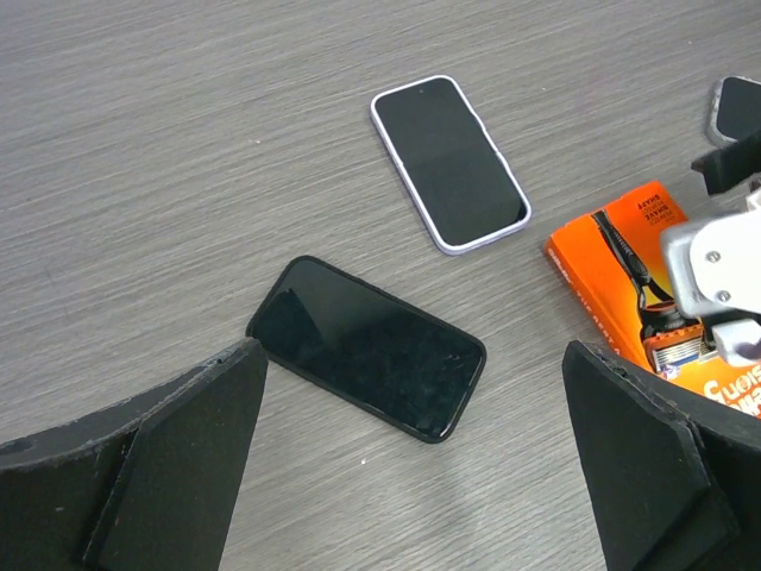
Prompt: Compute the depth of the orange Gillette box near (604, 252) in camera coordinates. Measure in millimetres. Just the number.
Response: 360

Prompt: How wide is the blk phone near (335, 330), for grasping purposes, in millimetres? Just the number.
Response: 75

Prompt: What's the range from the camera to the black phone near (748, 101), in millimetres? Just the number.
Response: 435

